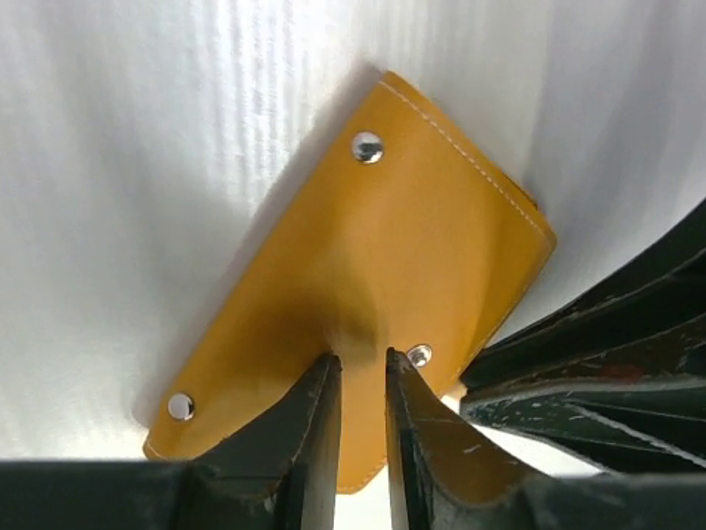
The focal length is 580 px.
depth of pixel (371, 316) relative to pixel (73, 306), how much more 3.2 centimetres
For this image, determine the depth of pixel (488, 461). 7.7 centimetres
farther from camera: pixel (624, 114) or pixel (359, 344)? pixel (624, 114)
Find the distance between pixel (657, 5) and the camera. 16.1 centimetres
i need the depth for pixel (155, 451) 13.7 centimetres
Not the pixel distance, the real one: how far is pixel (73, 306) from pixel (488, 461)? 8.6 centimetres
